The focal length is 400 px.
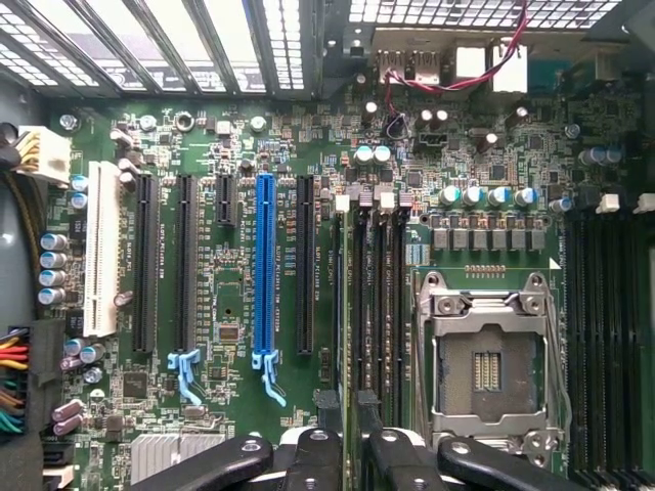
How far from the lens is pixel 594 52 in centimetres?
20.0

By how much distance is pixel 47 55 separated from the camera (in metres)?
0.173

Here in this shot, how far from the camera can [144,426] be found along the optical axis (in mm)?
207

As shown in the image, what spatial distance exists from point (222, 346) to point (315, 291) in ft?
0.185

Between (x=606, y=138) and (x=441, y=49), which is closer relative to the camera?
(x=441, y=49)

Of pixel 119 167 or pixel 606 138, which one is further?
pixel 606 138

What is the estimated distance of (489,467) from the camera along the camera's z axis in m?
0.083

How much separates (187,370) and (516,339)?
0.169 m

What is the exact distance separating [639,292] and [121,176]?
0.282 meters

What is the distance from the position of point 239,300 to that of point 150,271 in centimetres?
4.7

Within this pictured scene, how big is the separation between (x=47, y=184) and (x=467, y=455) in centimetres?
23.0

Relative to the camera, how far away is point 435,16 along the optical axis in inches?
7.01

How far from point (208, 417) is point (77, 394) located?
6.9 centimetres

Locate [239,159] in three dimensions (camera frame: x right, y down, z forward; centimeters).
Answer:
(-4.6, -4.9, 21.5)

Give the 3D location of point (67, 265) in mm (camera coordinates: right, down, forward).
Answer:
(-136, 8, 209)

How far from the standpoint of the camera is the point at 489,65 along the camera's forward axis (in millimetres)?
193

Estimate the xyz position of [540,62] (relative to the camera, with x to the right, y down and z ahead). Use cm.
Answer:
(11.3, -9.9, 20.9)

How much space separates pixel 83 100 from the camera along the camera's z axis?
0.702ft

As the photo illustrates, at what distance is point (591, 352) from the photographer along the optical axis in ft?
0.696

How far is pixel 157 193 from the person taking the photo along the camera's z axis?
211mm
